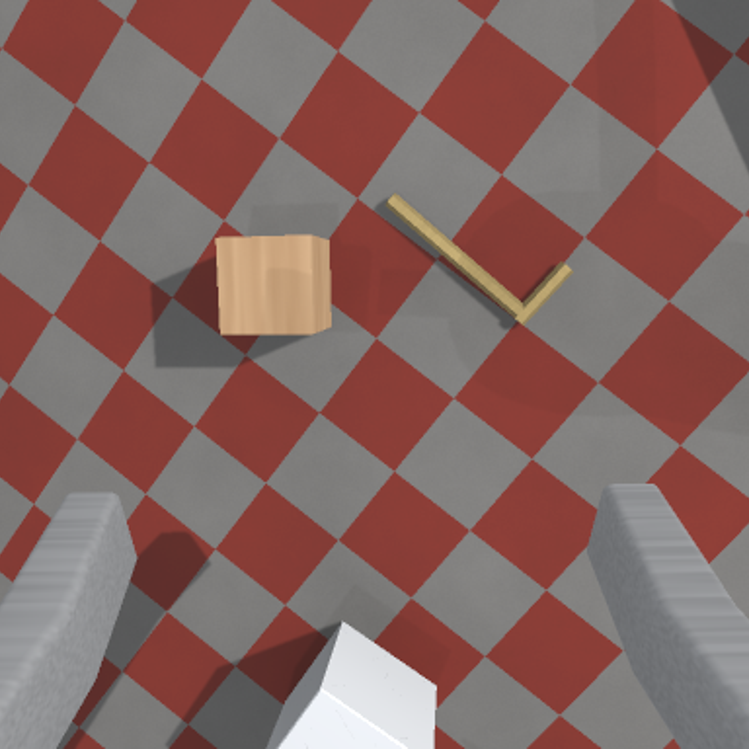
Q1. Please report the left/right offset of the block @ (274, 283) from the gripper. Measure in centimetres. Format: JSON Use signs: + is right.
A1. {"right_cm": -2.4}

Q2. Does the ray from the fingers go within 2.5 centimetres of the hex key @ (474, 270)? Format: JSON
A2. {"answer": false}

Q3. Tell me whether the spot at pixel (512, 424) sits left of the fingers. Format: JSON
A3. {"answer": false}

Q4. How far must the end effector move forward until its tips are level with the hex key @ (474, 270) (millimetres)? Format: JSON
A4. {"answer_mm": 110}

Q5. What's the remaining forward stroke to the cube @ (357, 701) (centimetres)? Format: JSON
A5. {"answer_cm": 3.1}

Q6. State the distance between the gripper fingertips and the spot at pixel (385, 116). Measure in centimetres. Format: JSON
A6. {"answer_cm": 14.4}

